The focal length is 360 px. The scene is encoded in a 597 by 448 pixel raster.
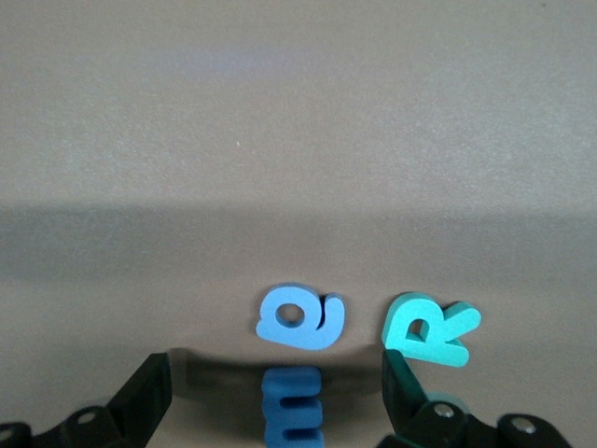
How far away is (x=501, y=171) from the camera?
0.469 ft

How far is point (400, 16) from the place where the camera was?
0.138 meters

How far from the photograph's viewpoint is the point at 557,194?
0.144m

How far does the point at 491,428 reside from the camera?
102 millimetres

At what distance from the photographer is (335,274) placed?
0.146 metres

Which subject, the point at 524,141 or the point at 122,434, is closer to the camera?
the point at 122,434

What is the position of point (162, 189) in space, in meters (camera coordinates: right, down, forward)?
(-0.054, -0.014, 0.142)

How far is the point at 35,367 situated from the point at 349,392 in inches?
5.09

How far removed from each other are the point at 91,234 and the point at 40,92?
0.058 metres

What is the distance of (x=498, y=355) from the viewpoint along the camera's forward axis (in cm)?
14.9

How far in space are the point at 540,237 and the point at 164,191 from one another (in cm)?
15.2

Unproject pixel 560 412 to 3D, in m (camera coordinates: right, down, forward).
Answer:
(0.110, 0.079, 0.151)

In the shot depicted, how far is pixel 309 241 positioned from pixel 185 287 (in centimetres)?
5.3

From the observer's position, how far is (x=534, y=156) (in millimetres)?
143

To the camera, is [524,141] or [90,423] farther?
[524,141]

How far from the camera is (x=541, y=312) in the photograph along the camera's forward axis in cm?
14.8
